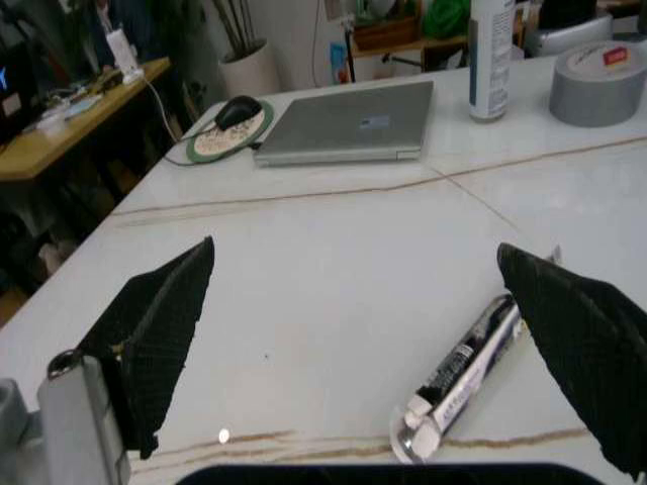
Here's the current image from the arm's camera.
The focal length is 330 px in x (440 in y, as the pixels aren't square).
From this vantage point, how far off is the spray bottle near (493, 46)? About 44.8 cm.
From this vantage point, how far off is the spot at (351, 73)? About 183.0 cm.
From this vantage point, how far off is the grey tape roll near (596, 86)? About 41.8 cm.
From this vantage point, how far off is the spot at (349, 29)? About 171.4 cm.
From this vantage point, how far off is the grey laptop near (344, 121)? About 59.5 cm.
